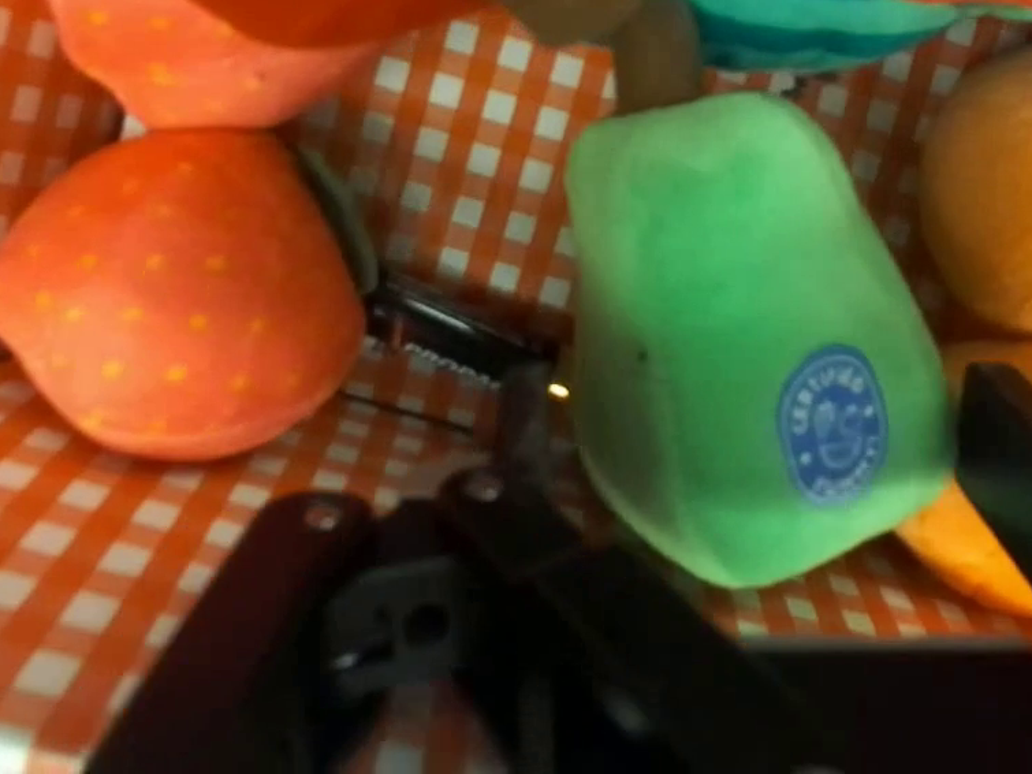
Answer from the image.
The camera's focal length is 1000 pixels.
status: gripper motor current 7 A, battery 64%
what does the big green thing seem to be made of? soft foam, by the look of it
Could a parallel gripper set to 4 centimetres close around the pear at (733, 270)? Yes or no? no
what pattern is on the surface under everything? it has a red and white checked pattern.
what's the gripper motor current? 7 A
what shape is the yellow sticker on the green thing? the sticker is actually blue, and it's a rounded oval.
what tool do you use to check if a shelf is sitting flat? a spirit level
